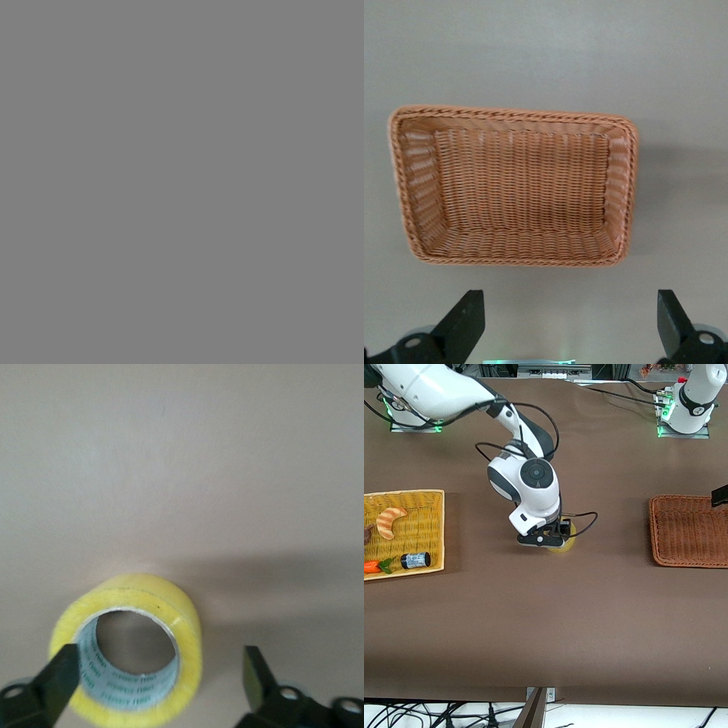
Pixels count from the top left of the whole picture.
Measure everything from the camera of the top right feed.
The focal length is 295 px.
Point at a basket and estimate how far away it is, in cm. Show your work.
Location: (630, 190)
Edge pixels: (397, 183), (634, 193)
Size in pixels = √((634 - 397)² + (193 - 183)²) = 237 px
Actual size ≈ 33.6 cm
Distance = focal length · actual size / size in pixels = 295 · 33.6 / 237 = 41.8 cm
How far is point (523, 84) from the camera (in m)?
0.435
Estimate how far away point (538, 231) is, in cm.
50.3
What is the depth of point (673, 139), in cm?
47.4
